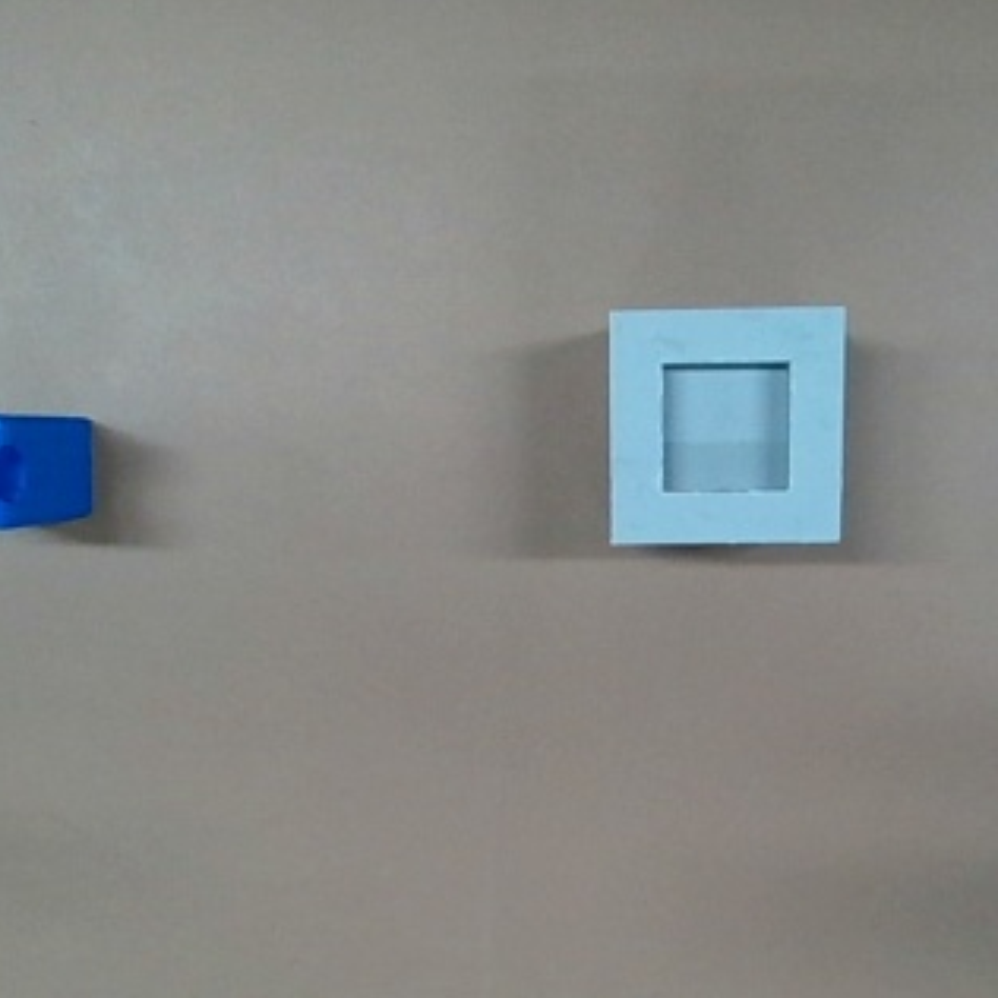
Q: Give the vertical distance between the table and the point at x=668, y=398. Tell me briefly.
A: Its height is 70 mm.
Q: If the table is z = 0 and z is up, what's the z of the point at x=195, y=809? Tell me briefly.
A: It's 0 mm up.
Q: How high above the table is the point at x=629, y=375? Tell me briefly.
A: It's 82 mm up.
